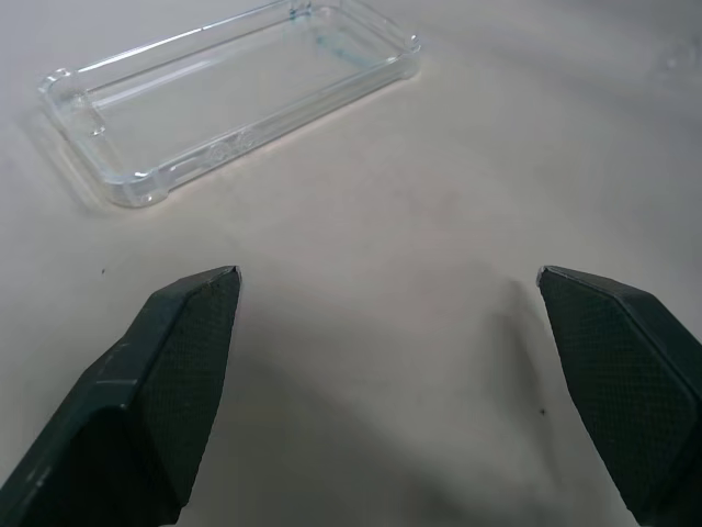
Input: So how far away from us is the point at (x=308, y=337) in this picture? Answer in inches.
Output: 4.1
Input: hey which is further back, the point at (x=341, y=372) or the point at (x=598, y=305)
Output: point at (x=341, y=372)
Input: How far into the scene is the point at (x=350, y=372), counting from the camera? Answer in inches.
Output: 3.9
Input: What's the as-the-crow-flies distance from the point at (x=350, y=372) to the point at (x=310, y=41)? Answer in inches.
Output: 6.1
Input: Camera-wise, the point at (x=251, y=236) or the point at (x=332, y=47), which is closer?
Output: point at (x=251, y=236)
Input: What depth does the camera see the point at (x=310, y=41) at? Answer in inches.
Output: 7.6
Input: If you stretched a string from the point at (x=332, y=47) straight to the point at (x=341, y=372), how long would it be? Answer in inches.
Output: 5.9
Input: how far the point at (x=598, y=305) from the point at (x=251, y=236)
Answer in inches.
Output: 3.5
